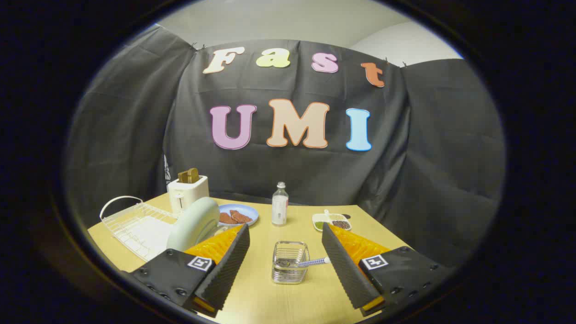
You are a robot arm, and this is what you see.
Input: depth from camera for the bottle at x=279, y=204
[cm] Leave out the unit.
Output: 53.6
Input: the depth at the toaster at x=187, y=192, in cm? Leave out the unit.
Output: 44.9
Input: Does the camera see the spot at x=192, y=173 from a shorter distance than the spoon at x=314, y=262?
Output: no
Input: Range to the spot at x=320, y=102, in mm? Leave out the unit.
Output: 839
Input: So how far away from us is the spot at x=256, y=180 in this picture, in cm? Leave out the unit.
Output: 89.9
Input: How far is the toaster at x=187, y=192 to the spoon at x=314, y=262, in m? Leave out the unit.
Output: 0.486
